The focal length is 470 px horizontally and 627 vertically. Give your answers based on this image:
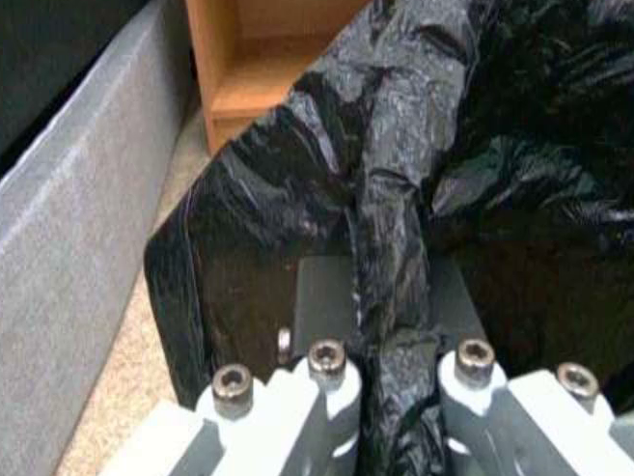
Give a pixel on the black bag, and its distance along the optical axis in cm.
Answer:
(588, 143), 17.9 cm

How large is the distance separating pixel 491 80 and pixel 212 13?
0.755 metres

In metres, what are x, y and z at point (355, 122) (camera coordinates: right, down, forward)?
(0.011, -0.024, 0.129)

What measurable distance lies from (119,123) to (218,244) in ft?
1.673

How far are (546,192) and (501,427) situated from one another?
121 millimetres

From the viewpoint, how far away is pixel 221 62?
0.888 meters

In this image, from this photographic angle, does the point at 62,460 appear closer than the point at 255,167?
No

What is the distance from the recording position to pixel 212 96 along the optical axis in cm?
81.7

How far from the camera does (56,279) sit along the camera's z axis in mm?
459

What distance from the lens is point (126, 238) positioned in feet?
1.994

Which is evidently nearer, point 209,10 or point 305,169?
point 305,169

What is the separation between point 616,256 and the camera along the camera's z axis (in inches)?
7.47

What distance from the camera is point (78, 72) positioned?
0.586 m

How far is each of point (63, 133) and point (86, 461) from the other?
25.6cm

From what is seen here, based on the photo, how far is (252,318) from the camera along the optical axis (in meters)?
0.158

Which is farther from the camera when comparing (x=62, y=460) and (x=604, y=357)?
(x=62, y=460)

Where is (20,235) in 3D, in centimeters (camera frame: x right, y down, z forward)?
(-25.9, -0.2, 41.6)

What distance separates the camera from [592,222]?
0.187 meters
